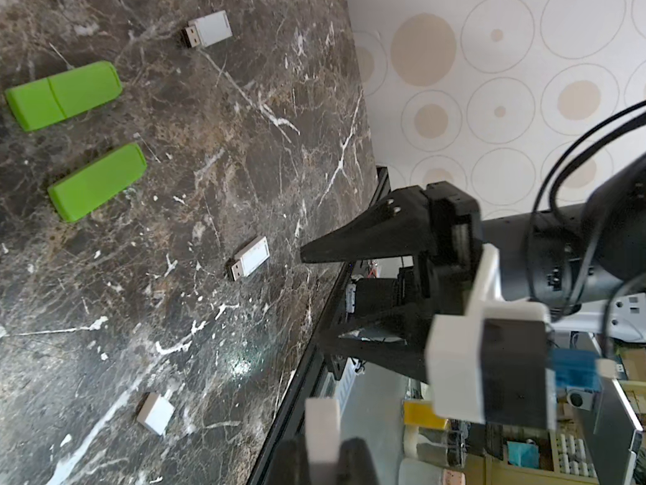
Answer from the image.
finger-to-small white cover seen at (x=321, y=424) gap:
0.9 cm
